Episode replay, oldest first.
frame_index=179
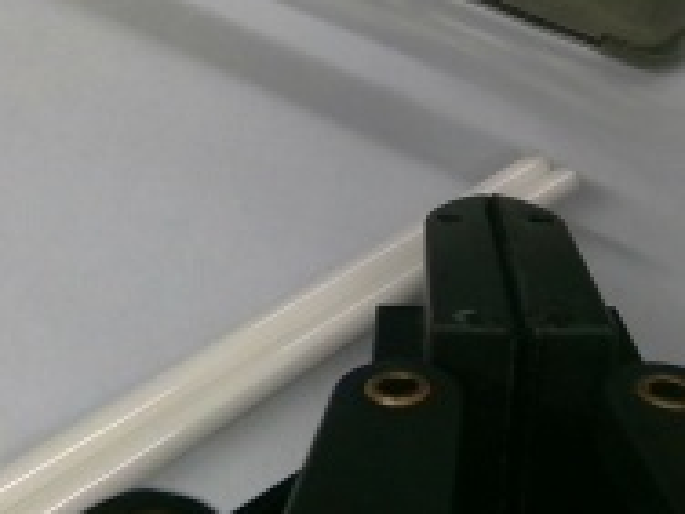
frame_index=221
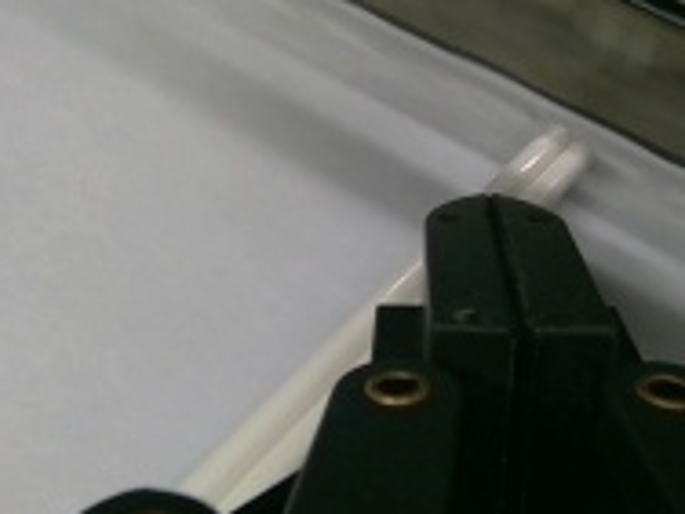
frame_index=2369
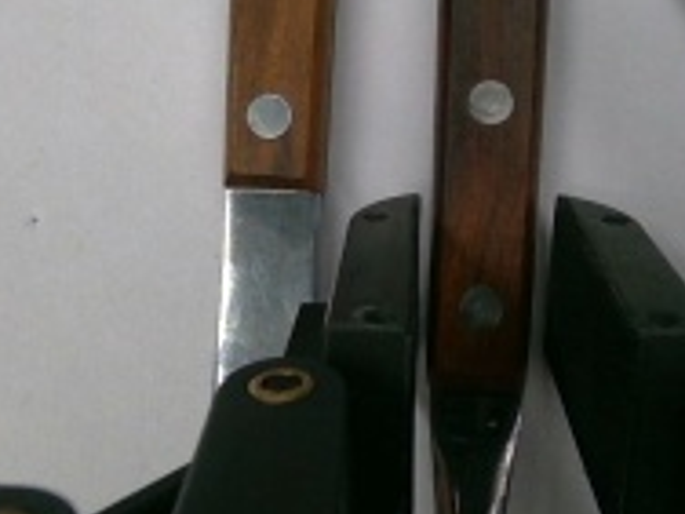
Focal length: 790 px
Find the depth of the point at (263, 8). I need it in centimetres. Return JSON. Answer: {"answer_cm": 10.4}
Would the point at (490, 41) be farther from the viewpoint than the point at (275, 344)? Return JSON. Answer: {"answer": false}
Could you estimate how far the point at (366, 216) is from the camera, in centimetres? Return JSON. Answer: {"answer_cm": 9.7}
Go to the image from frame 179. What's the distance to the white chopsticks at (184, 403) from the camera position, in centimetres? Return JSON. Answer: {"answer_cm": 10.9}
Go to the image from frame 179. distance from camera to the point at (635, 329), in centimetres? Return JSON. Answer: {"answer_cm": 10.7}
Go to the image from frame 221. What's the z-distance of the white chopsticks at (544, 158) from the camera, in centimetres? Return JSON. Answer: {"answer_cm": 11.9}
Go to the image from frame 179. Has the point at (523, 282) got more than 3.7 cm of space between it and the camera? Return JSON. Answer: {"answer": true}
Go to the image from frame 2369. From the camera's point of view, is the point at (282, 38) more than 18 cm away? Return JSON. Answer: {"answer": false}
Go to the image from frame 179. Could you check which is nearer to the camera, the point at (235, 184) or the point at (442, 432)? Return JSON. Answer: {"answer": "point at (442, 432)"}
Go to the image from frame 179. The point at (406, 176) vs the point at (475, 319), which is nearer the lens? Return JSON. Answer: {"answer": "point at (475, 319)"}
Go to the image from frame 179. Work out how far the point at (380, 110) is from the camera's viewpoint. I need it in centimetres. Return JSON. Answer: {"answer_cm": 12.3}
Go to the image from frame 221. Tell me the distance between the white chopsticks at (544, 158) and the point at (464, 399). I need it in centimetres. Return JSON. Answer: {"answer_cm": 5.7}
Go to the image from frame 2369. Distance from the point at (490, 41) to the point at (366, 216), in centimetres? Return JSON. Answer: {"answer_cm": 2.6}
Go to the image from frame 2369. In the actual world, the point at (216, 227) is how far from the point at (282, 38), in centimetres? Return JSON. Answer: {"answer_cm": 2.8}
